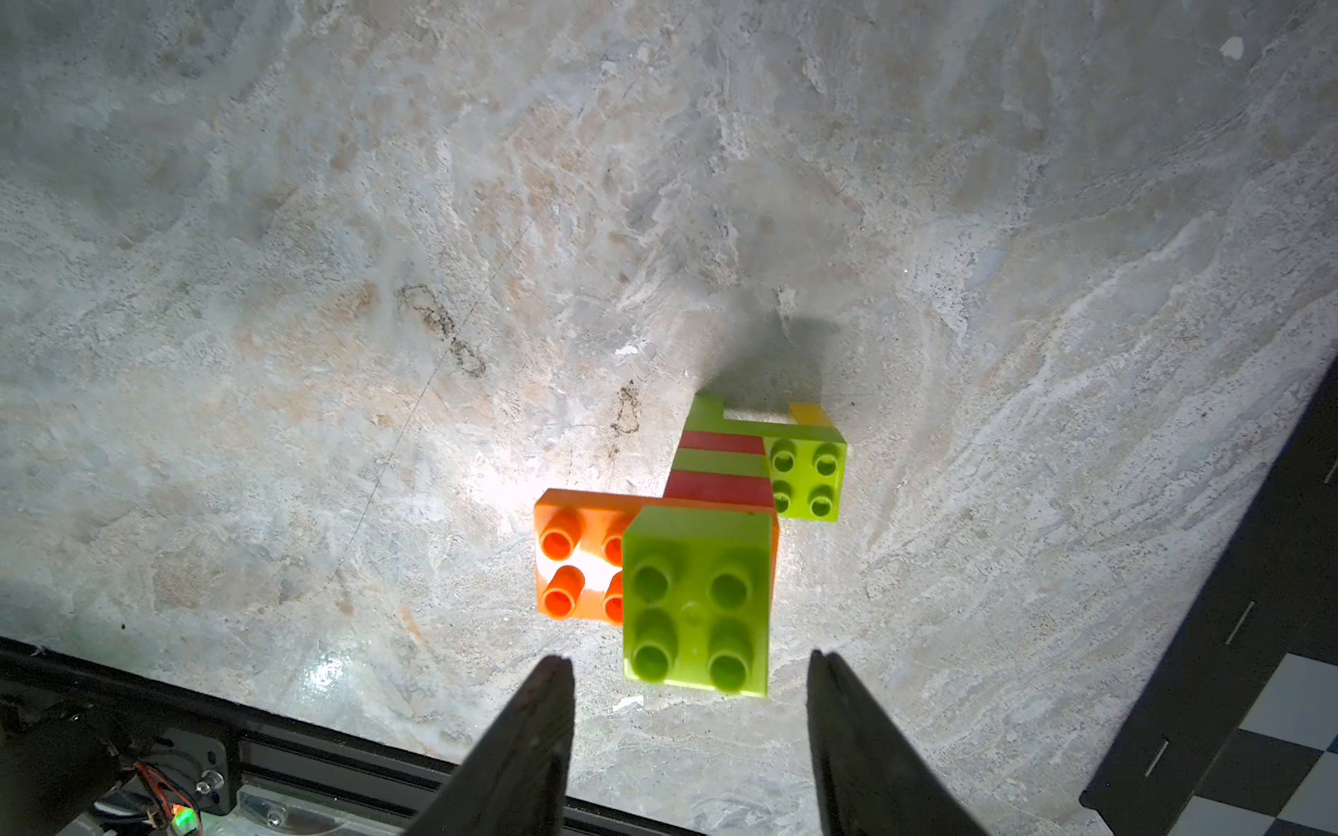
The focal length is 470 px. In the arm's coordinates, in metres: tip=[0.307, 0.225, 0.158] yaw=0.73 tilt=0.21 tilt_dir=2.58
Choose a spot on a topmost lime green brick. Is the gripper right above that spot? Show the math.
Topmost lime green brick: at (805, 445)
Going straight down, the gripper lands at: (686, 664)
Offset right in the picture ≈ 0.041 m
Offset up in the picture ≈ 0.014 m
Picture right, in the arm's axes = (cos(yaw), sin(yaw)) = (cos(0.73), sin(0.73)) = (0.745, 0.667)
Picture up, in the arm's axes = (-sin(yaw), cos(yaw)) = (-0.667, 0.745)
Move = offset right * picture right + offset up * picture up = 0.041 * (0.745, 0.667) + 0.014 * (-0.667, 0.745) = (0.021, 0.038) m
New position = tip + move = (0.307, 0.225) + (0.021, 0.038) = (0.328, 0.263) m
Distance to move = sqrt(0.021^2 + 0.038^2) = 0.043 m
Lined up (within 0.02 m)? 0.043 >= 0.02, so no
